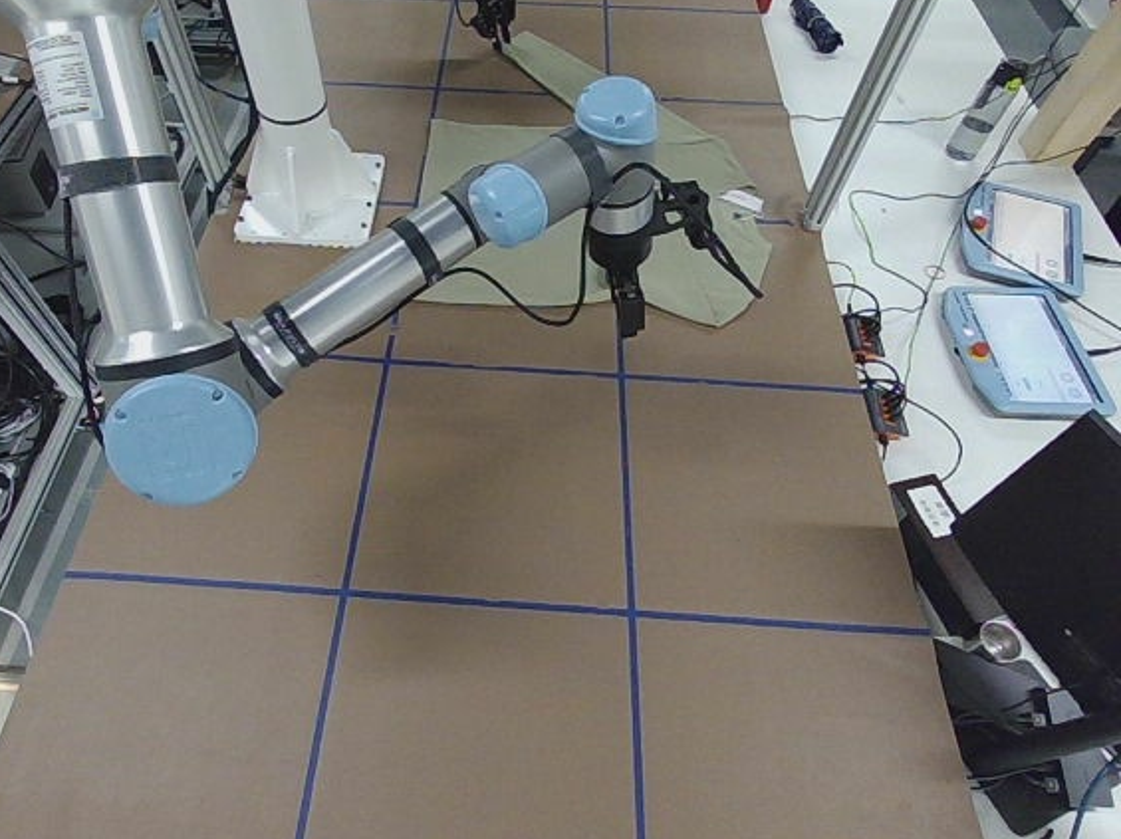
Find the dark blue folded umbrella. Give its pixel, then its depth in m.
(822, 28), 1.994 m
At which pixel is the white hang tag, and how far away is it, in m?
(735, 197), 1.492 m
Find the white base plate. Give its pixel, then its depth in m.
(306, 187), 1.381 m
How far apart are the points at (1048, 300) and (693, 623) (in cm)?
105.8
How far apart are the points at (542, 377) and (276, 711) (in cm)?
63.5
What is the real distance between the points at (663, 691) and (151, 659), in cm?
67.3
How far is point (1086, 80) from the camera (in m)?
1.567
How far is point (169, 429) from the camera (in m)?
0.588
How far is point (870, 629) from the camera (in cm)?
98.7
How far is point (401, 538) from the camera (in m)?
1.066
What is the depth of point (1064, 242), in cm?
152.9
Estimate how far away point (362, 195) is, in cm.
146.2
